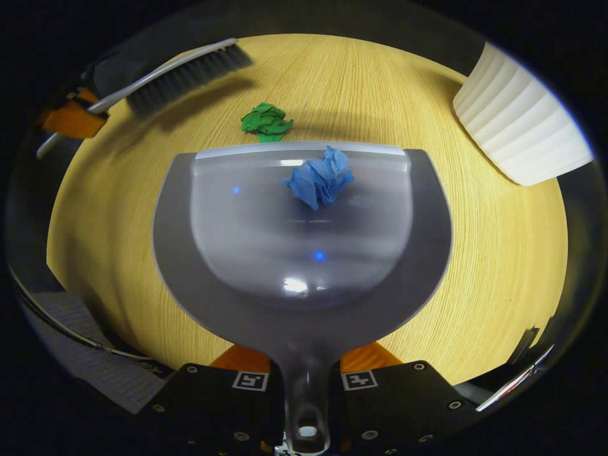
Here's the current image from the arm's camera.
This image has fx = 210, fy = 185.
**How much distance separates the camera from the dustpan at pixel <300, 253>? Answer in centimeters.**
16.5

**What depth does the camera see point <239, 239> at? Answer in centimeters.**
16.6

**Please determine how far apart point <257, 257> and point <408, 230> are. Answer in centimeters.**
12.8

